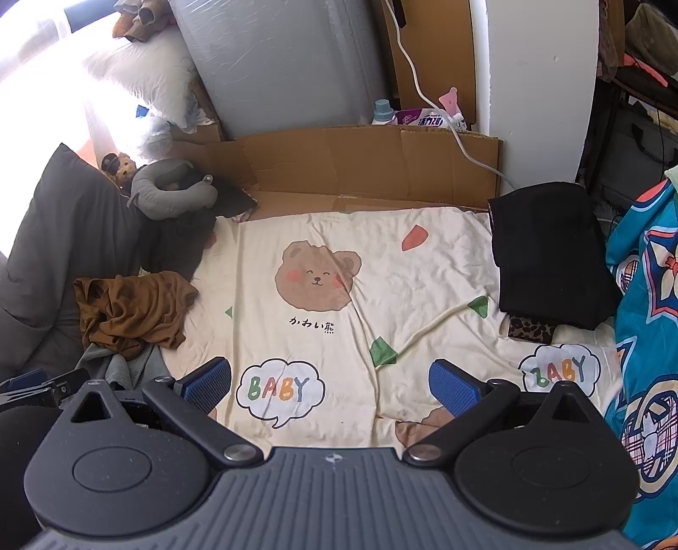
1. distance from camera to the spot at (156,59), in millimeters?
About 558mm.
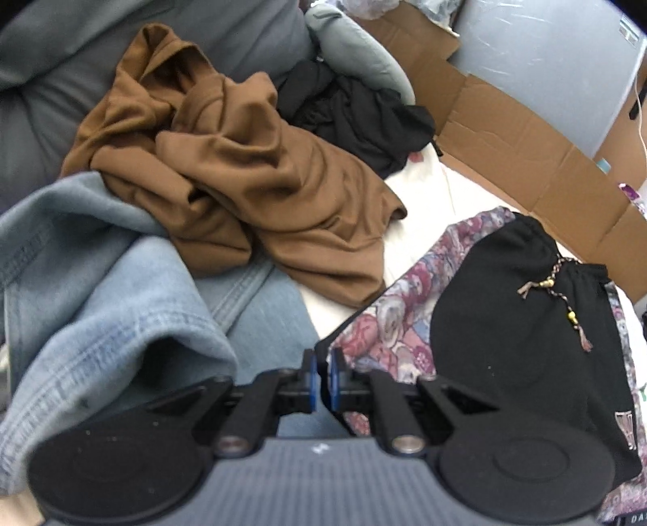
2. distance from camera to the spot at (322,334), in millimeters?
About 242mm.
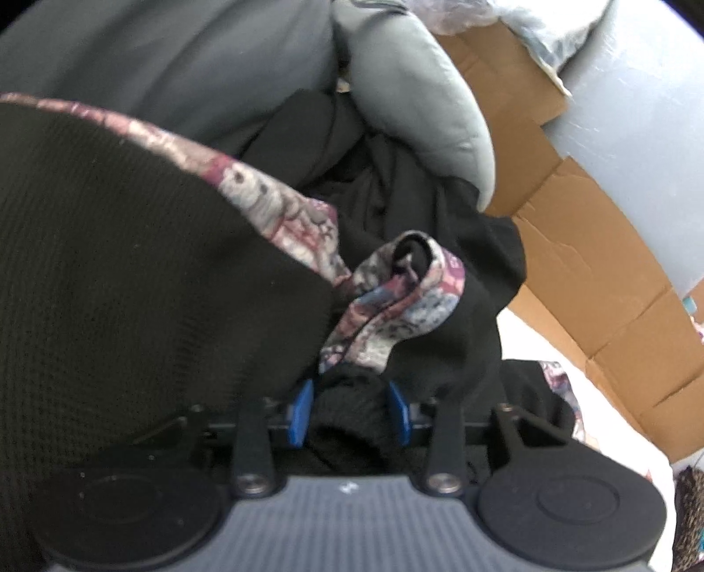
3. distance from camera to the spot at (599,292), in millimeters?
About 433mm.
